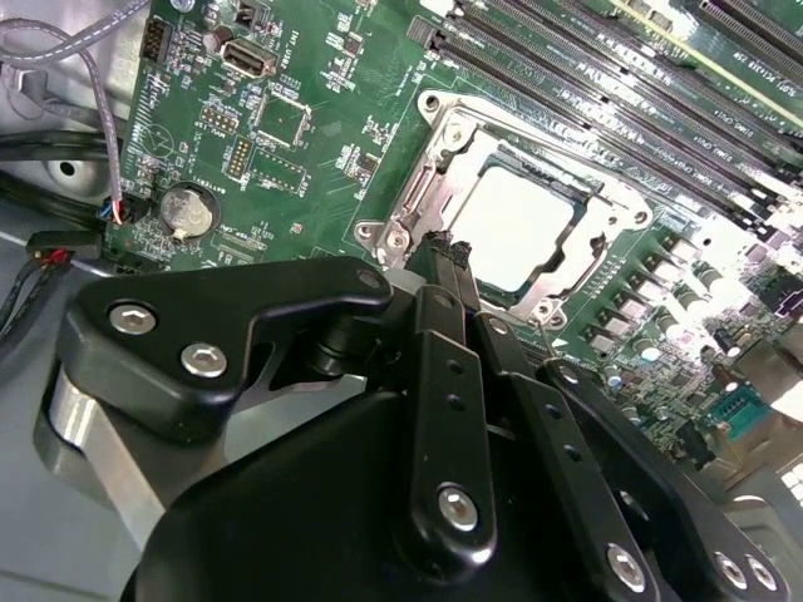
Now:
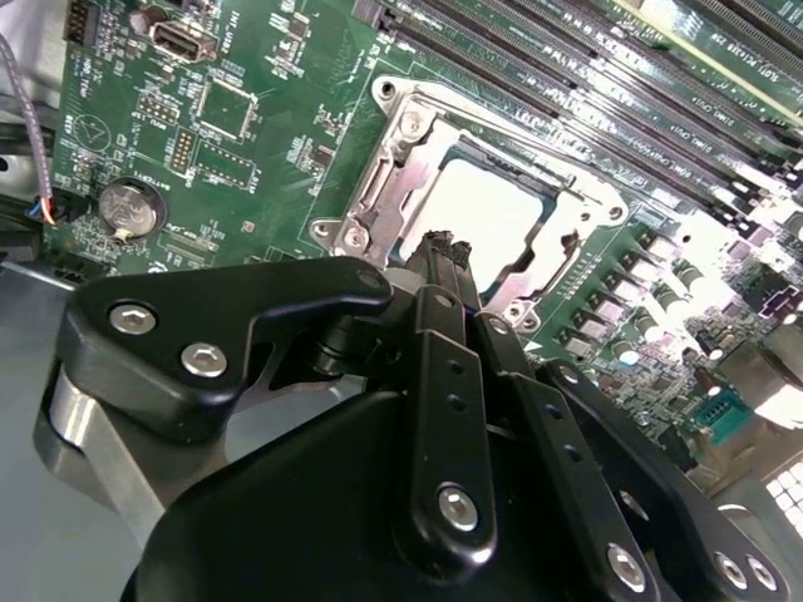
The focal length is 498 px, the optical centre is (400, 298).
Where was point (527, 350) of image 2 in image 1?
[554, 346]
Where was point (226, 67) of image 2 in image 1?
[284, 81]
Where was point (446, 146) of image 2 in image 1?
[485, 154]
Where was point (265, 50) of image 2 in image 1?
[320, 66]
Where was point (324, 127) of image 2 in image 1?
[371, 136]
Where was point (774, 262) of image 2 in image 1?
[790, 265]
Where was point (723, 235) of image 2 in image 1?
[742, 238]
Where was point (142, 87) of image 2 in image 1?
[206, 99]
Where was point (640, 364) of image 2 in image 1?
[660, 360]
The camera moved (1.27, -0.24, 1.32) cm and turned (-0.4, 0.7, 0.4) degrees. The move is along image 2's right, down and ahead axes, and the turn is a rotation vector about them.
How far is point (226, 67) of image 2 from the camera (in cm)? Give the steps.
Match in image 1: (284, 81)
Lens distortion: small
With the camera's turn undone = (284, 81) rotated by (0.4, -0.7, -0.4) degrees = (276, 77)
Shift in x = 276 − 226 = 50 px
Pixels from centre = 276 − 400 = -124 px
Depth = (focal length × move right − pixels from centre × move ahead) / shift = (498 × 1.27 − (-124) × 1.32) / 50 = (632.46 − (-163.68)) / 50 = 796.14 / 50 = 15.9 cm
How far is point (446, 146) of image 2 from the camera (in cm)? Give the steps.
Match in image 1: (485, 154)
Lens distortion: small
With the camera's turn undone = (485, 154) rotated by (0.4, -0.7, -0.4) degrees = (478, 150)
Shift in x = 478 − 446 = 32 px
Pixels from centre = 478 − 400 = 78 px
Depth = (focal length × move right − pixels from centre × move ahead) / shift = (498 × 1.27 − 78 × 1.32) / 32 = (632.46 − 102.96) / 32 = 529.5 / 32 = 16.5 cm
